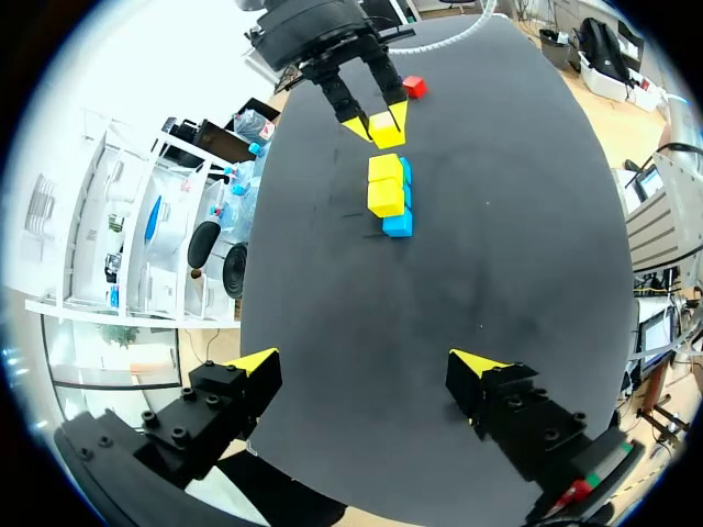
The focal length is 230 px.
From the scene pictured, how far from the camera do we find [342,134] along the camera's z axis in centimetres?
38.7

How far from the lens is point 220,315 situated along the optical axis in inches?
54.00

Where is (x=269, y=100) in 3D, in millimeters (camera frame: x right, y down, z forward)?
(-1099, -1991, 2044)

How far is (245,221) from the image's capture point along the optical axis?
3.989 ft

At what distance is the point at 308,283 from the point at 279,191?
215mm

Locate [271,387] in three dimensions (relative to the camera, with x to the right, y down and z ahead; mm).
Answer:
(-43, 57, 94)

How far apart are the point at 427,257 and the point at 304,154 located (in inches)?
13.01

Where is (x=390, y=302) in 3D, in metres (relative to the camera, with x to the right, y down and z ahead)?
(0.037, 0.045, 0.298)

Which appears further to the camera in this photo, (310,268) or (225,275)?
(225,275)

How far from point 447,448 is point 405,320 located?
0.195 meters

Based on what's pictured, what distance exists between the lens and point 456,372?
0.298 ft

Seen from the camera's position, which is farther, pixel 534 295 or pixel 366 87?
pixel 366 87

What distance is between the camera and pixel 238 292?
107.0 cm

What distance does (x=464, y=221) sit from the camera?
267mm

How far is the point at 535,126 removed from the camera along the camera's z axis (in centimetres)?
22.4

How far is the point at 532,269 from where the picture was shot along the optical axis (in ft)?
0.720

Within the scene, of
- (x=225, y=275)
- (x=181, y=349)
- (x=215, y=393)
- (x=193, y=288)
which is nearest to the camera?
(x=215, y=393)

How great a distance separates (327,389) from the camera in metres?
0.320

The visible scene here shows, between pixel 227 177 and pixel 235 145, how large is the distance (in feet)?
1.086

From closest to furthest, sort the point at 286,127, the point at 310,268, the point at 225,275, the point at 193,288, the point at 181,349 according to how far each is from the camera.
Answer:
the point at 310,268
the point at 286,127
the point at 225,275
the point at 193,288
the point at 181,349

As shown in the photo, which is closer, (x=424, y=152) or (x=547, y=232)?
(x=547, y=232)

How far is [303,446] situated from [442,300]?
359 mm

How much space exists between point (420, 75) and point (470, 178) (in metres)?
0.272
